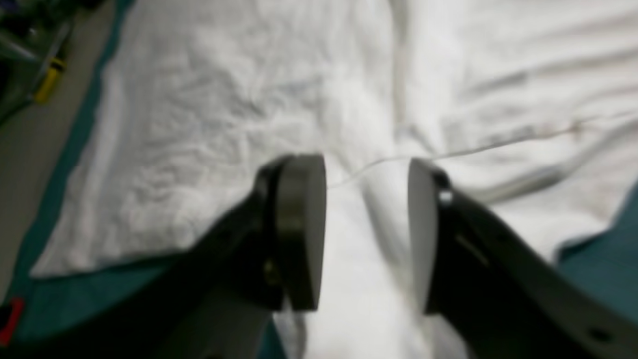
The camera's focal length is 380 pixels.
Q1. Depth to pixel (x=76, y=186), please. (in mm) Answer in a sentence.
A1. The range from the camera to pixel (x=76, y=186) is 536 mm.

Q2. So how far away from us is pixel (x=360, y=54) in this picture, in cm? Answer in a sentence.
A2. Pixel (x=360, y=54) is at a depth of 29.6 cm.

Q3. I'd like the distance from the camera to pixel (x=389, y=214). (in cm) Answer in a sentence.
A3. Looking through the camera, pixel (x=389, y=214) is about 21.5 cm away.

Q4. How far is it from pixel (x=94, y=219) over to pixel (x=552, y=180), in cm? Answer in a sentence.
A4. As the crow flies, pixel (x=94, y=219) to pixel (x=552, y=180) is 48.3 cm.

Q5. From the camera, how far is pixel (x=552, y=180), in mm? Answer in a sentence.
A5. The distance from the camera to pixel (x=552, y=180) is 169 mm.

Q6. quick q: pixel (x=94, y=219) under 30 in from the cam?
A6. Yep.

